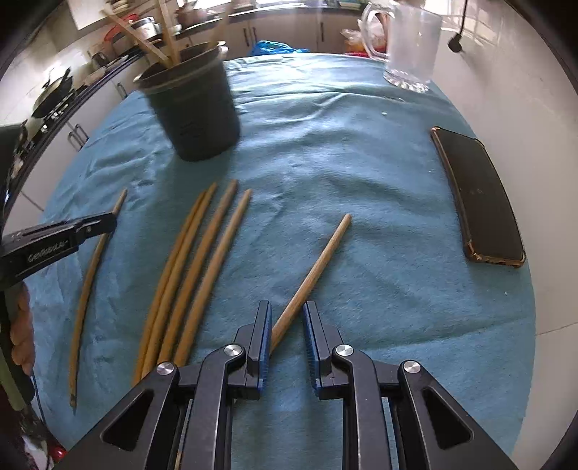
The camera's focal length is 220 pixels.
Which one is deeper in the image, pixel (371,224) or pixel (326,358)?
Pixel (371,224)
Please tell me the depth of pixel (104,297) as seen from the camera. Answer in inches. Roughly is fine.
6 inches
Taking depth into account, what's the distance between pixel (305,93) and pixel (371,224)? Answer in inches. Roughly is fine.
8 inches
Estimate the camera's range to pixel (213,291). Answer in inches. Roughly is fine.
6 inches
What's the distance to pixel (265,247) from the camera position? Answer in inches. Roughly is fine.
6 inches
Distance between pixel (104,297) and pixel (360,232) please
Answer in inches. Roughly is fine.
9 inches
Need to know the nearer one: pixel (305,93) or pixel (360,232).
Pixel (360,232)
